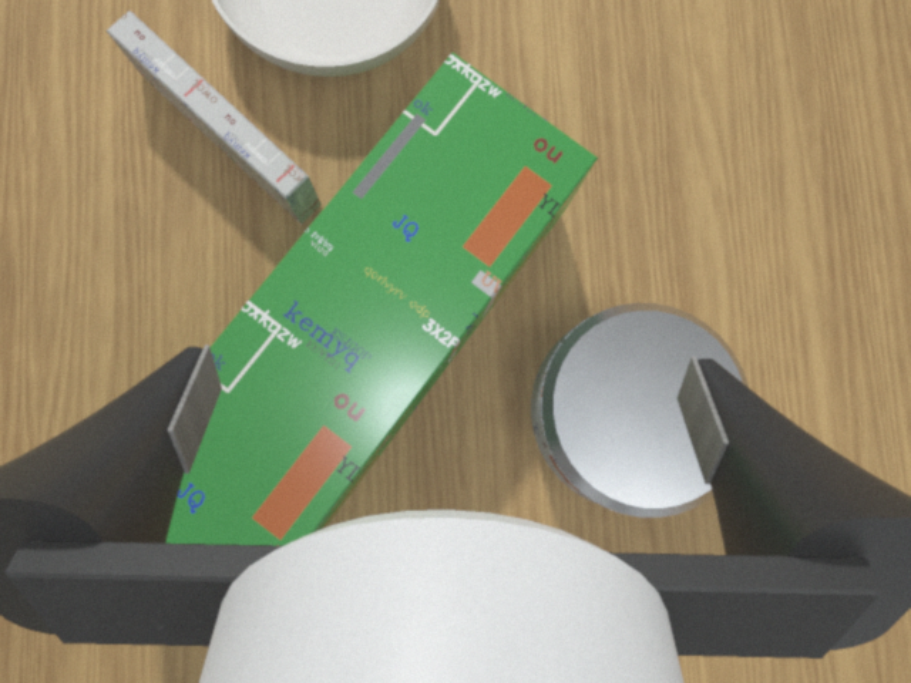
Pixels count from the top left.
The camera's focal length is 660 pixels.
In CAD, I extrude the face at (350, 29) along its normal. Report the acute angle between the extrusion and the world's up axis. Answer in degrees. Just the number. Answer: 0
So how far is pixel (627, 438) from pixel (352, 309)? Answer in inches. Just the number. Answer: 4.6
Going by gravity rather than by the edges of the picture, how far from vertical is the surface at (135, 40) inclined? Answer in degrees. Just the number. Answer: 90
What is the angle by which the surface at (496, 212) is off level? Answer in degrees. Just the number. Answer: 0
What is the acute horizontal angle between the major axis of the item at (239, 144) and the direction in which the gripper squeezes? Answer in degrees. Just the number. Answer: 42
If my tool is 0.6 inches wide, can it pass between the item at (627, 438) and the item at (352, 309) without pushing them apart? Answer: Yes
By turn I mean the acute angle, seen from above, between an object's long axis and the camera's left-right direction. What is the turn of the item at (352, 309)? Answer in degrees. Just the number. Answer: 53
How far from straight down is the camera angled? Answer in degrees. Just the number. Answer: 8
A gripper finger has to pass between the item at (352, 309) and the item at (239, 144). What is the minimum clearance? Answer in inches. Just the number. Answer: 0.9
